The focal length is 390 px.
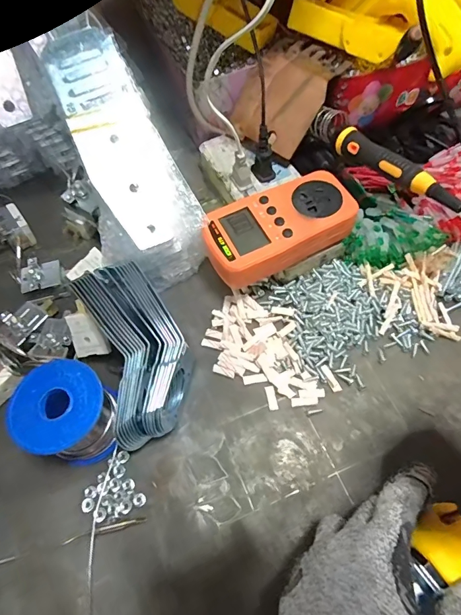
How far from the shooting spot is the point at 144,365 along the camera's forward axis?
28.3 centimetres

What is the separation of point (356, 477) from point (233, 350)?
0.136m

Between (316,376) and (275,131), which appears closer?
(316,376)

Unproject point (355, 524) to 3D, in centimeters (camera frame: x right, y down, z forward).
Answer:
(7.0, 12.2, 21.7)

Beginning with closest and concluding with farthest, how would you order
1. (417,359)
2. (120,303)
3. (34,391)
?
(34,391) < (120,303) < (417,359)

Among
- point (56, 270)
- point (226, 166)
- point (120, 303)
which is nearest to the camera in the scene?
point (120, 303)

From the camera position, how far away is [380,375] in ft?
1.059

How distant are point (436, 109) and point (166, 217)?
34.5cm

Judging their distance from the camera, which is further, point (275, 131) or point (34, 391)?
point (275, 131)

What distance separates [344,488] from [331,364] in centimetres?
9.5

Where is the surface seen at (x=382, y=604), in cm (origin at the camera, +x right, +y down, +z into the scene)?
(6.8, 13.3, 17.3)

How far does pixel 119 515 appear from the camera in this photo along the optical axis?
0.913 ft

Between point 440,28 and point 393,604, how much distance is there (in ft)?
1.536

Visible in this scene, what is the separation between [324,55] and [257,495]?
16.71 inches

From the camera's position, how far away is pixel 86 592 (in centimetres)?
25.4

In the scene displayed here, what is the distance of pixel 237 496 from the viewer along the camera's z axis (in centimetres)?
28.2

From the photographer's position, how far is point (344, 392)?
0.317 m

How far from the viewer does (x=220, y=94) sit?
1.327ft

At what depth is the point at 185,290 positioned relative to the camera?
1.218 ft

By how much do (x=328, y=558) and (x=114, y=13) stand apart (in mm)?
568

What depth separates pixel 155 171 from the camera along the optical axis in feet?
1.019

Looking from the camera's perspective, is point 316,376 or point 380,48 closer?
point 316,376

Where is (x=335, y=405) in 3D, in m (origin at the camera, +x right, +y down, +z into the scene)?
(0.085, 0.079, 0.312)
